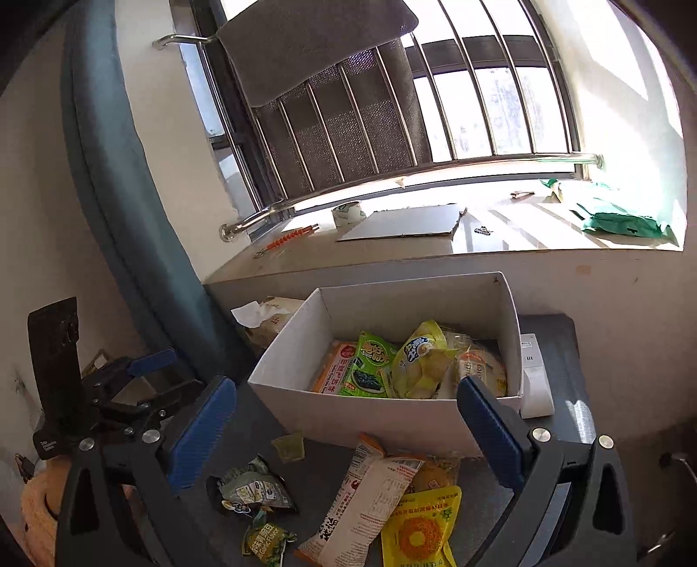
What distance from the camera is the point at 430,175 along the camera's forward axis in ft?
2.64

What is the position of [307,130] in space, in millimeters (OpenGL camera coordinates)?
(-123, 586, -779)

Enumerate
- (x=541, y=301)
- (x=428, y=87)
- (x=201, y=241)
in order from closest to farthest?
(x=541, y=301)
(x=428, y=87)
(x=201, y=241)

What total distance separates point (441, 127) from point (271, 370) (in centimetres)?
77.6

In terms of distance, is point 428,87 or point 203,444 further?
point 428,87

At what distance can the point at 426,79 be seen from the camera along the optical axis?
0.55 m

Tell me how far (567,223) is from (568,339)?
233 millimetres

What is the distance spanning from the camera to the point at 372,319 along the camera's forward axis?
429mm

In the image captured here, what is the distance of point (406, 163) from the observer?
0.74 meters

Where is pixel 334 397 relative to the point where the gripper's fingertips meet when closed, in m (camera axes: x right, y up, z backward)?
(-0.009, -0.052, -0.106)

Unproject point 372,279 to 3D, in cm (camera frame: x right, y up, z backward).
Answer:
(5.2, 4.0, -48.0)

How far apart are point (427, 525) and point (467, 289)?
0.959 feet

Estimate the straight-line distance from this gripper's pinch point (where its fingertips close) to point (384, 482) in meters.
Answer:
0.15

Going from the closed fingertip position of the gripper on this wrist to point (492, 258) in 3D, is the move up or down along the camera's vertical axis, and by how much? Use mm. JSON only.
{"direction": "up", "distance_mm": 104}

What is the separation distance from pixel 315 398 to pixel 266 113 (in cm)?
97.8

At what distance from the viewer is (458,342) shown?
0.33 meters

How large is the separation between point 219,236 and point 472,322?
80.6cm

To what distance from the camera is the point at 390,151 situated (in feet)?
2.41

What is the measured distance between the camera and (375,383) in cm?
34.9

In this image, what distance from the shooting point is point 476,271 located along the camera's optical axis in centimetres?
39.1

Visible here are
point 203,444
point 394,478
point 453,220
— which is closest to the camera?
point 203,444

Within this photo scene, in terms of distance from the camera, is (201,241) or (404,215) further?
(201,241)

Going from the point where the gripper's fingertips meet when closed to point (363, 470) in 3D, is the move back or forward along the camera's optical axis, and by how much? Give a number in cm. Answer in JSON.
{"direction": "forward", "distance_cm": 8.8}

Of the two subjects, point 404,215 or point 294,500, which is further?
point 404,215

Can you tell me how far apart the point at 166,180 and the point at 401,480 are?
88.1 centimetres

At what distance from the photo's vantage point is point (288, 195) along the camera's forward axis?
38.12 inches

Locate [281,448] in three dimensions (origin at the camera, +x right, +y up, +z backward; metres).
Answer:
(-0.080, -0.189, -0.302)
